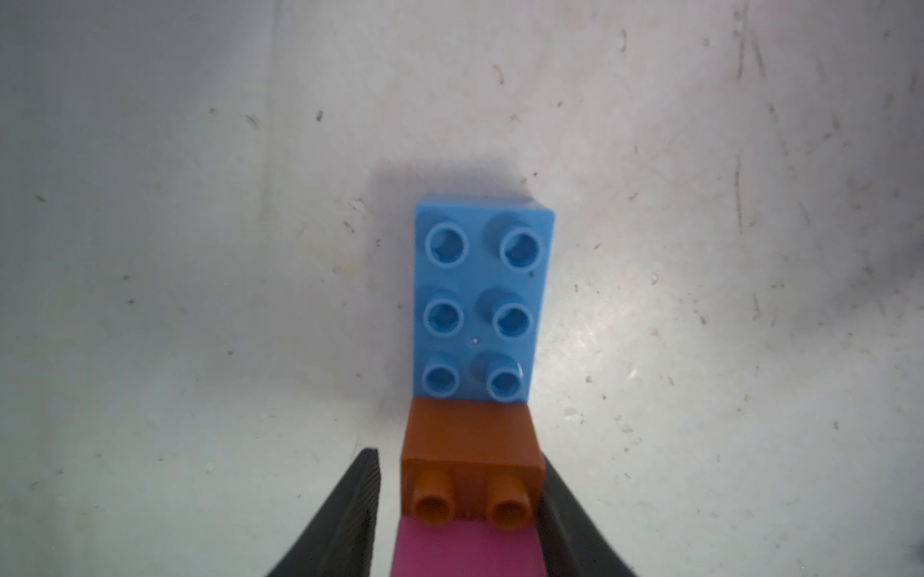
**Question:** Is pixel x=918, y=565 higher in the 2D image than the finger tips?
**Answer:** Nope.

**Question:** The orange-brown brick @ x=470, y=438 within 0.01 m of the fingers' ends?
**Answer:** nope

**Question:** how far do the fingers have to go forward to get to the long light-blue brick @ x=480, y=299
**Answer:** Roughly 0.6 cm.

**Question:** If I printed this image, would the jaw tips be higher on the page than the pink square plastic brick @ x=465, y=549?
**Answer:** Yep.

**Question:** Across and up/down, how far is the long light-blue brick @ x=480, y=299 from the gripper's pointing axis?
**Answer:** You'd move 0.6 cm right and 5.0 cm up.

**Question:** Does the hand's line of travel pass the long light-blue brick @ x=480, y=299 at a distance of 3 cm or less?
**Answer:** nope

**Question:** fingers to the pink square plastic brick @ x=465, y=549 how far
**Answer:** Estimated at 2.6 cm.

